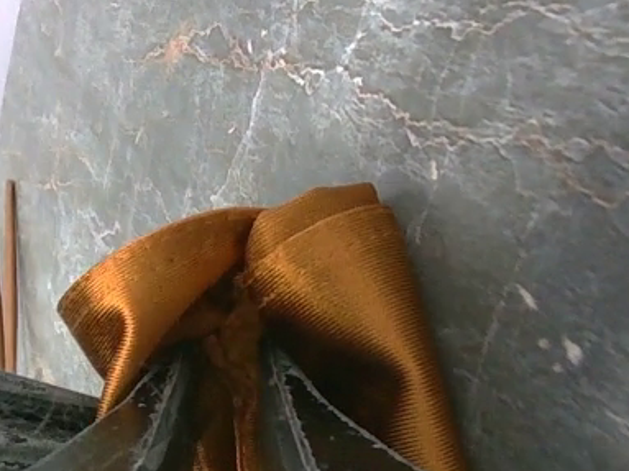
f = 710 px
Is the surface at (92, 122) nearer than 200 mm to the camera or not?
Nope.

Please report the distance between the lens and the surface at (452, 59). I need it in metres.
Its depth is about 0.128 m.

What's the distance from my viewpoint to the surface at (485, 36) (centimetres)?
Somewhere near 12.2 cm.

